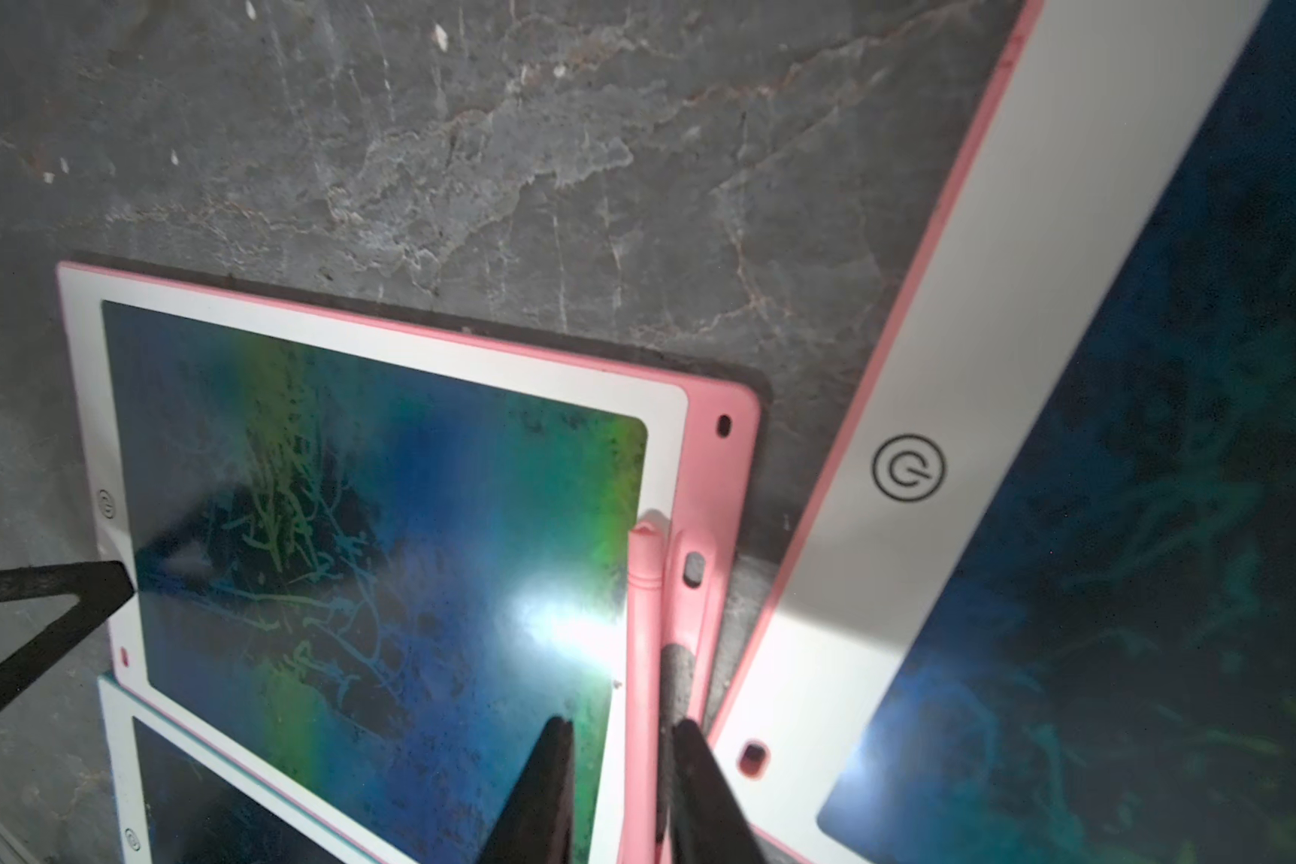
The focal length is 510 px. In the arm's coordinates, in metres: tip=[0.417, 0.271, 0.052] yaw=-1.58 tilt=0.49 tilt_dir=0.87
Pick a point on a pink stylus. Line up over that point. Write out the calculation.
Pink stylus: at (646, 537)
Where the gripper would land: (690, 645)
Gap right in the picture ≈ -0.010 m
Gap up in the picture ≈ 0.027 m
Picture right, in the arm's axes = (cos(yaw), sin(yaw)) = (cos(-1.58), sin(-1.58)) = (-0.009, -1.000)
Picture up, in the arm's axes = (-sin(yaw), cos(yaw)) = (1.000, -0.009)
Move = gap right * picture right + gap up * picture up = -0.010 * (-0.009, -1.000) + 0.027 * (1.000, -0.009) = (0.027, 0.010) m
Target = tip + move = (0.417, 0.271) + (0.027, 0.010) = (0.444, 0.281) m
Distance to move = sqrt(0.027^2 + 0.010^2) = 0.029 m
Lined up before the move (within 0.02 m)? 0.029 >= 0.02, so no
